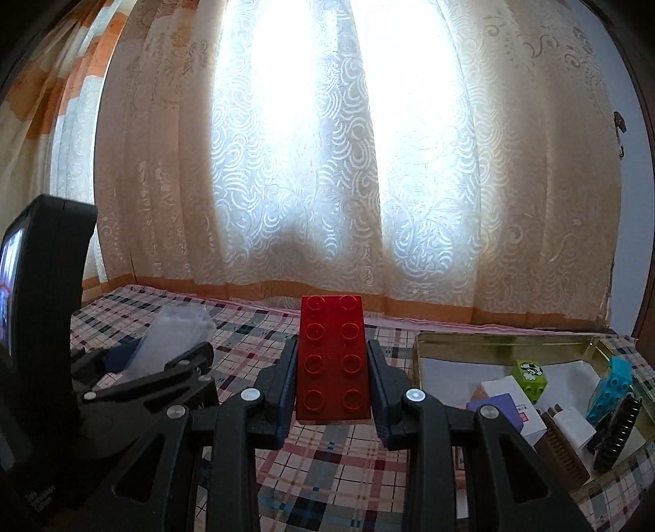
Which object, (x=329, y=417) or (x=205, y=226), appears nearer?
(x=329, y=417)

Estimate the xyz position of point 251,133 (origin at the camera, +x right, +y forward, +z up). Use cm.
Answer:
(-12.4, 33.2, 23.4)

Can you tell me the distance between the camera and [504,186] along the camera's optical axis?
0.903ft

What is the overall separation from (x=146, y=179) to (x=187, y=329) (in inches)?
17.24

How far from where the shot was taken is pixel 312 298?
0.409ft

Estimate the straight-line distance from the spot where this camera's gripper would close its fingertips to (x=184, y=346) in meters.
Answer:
0.106

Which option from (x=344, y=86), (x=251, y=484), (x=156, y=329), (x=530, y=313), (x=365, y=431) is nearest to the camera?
(x=251, y=484)

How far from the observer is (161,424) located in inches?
2.20

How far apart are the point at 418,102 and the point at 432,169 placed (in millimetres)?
96

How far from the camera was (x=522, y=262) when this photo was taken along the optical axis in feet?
0.973

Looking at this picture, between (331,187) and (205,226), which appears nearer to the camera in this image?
(331,187)

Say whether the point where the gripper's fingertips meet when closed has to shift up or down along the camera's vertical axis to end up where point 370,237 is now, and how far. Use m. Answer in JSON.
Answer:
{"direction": "up", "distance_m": 0.097}

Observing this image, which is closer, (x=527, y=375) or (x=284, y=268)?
(x=527, y=375)

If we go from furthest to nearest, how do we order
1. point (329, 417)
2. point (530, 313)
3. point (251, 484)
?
point (530, 313) → point (329, 417) → point (251, 484)

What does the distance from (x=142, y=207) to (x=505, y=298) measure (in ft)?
2.327

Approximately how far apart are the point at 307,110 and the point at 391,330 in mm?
344

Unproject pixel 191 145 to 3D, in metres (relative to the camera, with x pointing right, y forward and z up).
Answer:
(-0.233, 0.330, 0.230)

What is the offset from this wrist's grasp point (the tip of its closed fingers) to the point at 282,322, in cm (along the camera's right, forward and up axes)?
(-7.2, 23.7, -2.4)

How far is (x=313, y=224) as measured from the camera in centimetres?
37.0

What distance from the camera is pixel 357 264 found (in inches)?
14.27

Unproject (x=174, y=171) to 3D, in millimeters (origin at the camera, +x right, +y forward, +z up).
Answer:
(-296, 375, 209)

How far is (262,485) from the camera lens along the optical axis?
132 millimetres

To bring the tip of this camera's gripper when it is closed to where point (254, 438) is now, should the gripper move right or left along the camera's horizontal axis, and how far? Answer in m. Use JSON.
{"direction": "left", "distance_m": 0.025}

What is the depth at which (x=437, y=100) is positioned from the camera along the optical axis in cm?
24.3

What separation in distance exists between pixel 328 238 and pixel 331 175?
3.62 inches

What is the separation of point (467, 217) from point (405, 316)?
177 millimetres

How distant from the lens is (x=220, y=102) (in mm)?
295
